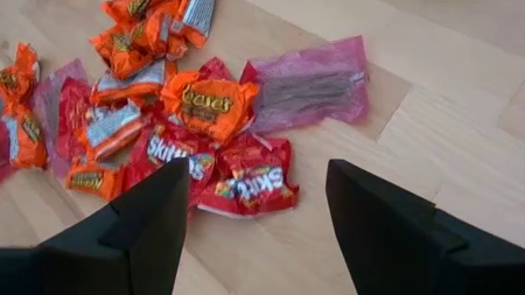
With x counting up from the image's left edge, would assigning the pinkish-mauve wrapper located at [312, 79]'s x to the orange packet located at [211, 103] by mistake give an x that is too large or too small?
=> Too large
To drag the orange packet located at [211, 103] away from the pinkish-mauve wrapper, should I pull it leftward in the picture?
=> Yes
